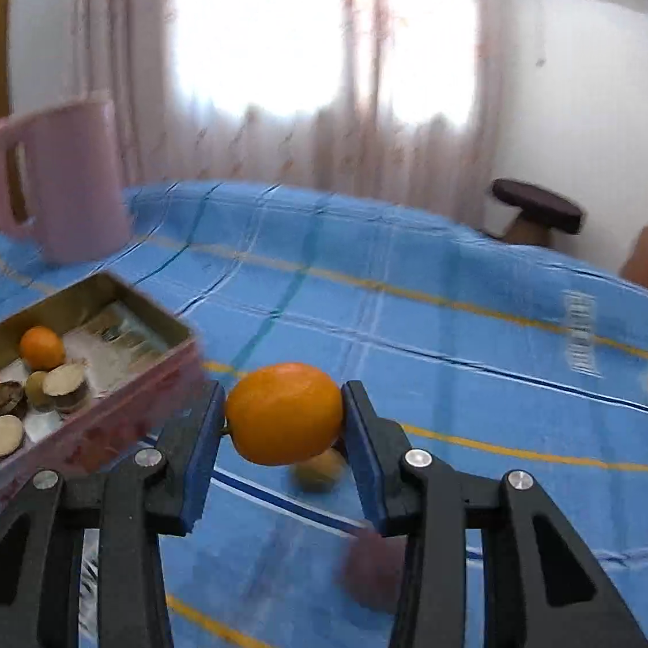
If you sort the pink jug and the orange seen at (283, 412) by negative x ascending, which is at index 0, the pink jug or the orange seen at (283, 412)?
The orange
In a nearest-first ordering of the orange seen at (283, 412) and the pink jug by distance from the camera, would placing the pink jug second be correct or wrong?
Correct
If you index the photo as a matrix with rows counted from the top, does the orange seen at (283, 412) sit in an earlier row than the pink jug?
No
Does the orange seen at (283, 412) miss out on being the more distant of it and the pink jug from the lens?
Yes
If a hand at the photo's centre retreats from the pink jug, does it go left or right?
Right
